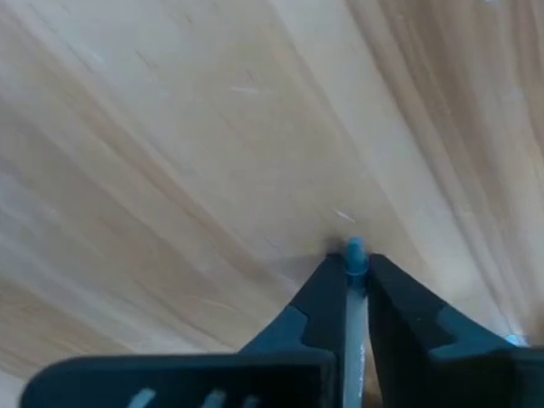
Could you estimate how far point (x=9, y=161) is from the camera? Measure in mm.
That's 90 mm.
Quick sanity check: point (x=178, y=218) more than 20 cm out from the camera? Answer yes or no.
no
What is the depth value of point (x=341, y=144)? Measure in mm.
Roughly 91 mm from the viewpoint.
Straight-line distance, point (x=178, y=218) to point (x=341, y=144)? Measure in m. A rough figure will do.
My estimate is 0.04 m.
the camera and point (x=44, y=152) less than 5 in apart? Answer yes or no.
yes
